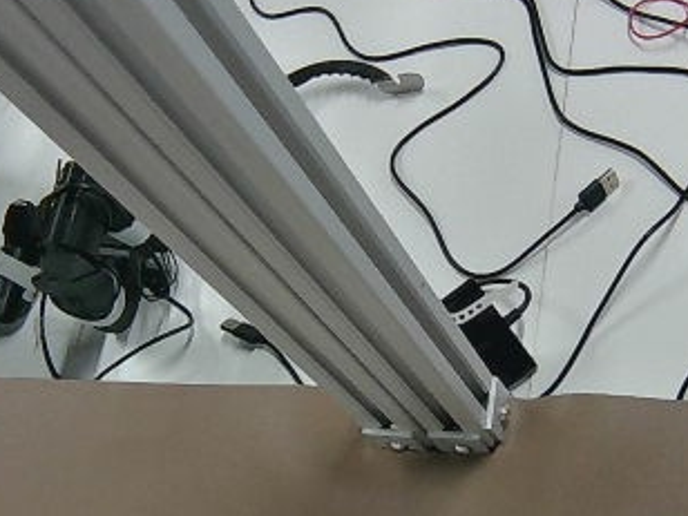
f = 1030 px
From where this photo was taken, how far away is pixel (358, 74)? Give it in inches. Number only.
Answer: 30.5
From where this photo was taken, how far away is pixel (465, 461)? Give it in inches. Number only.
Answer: 19.4
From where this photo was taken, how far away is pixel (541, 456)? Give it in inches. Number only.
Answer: 18.9
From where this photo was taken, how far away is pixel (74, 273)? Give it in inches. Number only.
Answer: 26.0
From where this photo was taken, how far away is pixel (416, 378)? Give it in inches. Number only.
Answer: 16.8
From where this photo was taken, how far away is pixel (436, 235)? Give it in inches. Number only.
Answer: 27.1
